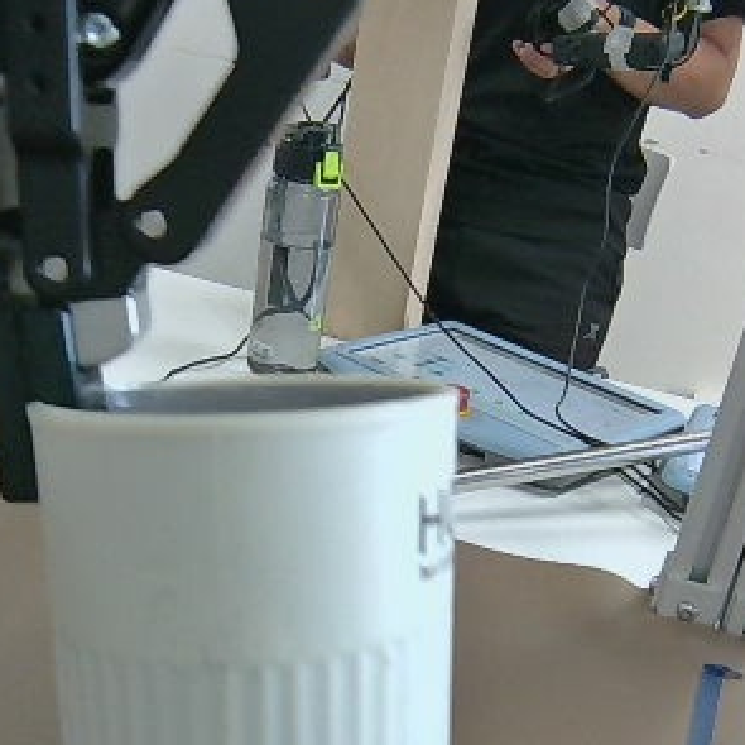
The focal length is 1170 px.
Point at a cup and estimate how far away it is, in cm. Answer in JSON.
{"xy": [251, 544], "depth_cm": 17.8}
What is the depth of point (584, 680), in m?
0.532
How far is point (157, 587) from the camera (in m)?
0.182
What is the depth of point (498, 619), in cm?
57.1
